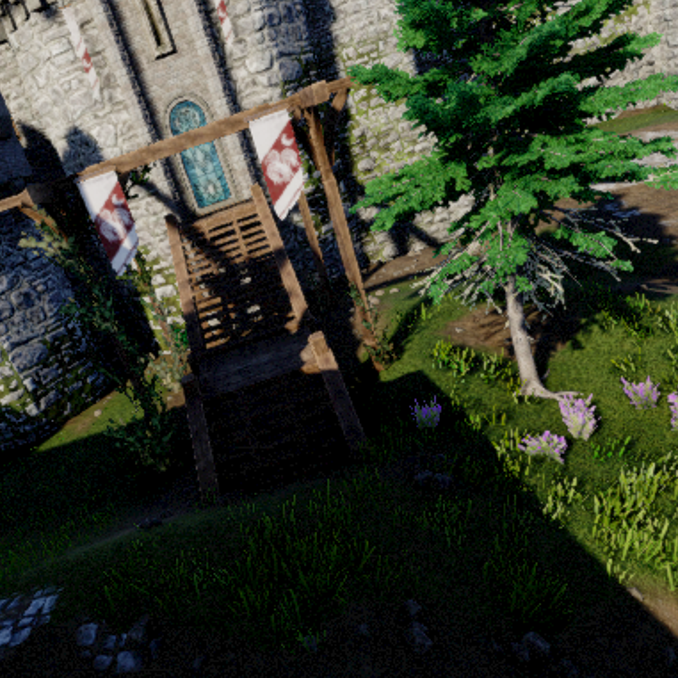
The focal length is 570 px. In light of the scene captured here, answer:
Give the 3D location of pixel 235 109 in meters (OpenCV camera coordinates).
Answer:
(-3.86, -8.31, 20.56)

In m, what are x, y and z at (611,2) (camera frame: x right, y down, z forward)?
(3.82, -4.85, 9.15)

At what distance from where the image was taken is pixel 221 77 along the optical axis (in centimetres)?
1966

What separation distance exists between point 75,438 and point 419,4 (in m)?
16.0

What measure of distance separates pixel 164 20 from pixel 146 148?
1033 cm

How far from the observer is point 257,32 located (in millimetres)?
19957

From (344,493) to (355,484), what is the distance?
71cm

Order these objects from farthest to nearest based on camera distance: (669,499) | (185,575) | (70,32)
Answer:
(70,32), (669,499), (185,575)

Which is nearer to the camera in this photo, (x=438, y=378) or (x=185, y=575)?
(x=185, y=575)

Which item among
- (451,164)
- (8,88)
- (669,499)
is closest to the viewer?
(669,499)

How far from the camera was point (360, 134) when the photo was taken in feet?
80.7

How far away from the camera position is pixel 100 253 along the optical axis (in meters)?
22.9

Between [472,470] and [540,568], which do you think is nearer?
[540,568]

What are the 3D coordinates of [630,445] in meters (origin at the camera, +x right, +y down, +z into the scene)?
(4.87, 1.85, 10.68)

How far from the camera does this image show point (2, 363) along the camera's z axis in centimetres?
1781

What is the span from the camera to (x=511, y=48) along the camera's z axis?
381 inches

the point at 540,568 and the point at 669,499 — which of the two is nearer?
the point at 540,568

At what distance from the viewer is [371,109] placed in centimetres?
2490

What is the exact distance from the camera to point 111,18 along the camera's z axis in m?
18.3

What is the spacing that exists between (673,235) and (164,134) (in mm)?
17151

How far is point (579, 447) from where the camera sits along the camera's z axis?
1064 cm

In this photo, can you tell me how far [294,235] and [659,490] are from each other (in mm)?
16049

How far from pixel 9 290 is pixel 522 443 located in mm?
16447
